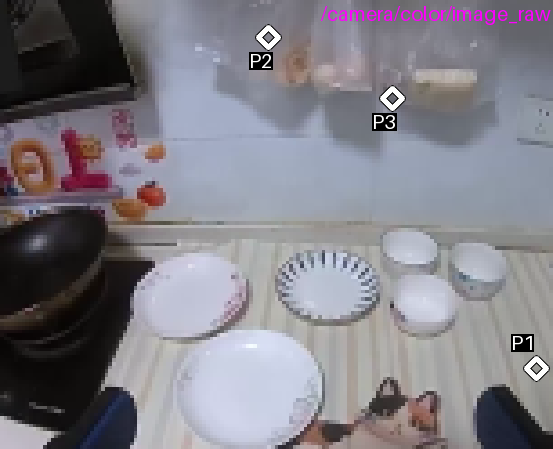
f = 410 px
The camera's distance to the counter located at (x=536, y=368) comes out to 51.9 cm.
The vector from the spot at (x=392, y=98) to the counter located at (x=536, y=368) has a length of 48.9 cm.
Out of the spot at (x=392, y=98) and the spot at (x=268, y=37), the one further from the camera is the spot at (x=392, y=98).
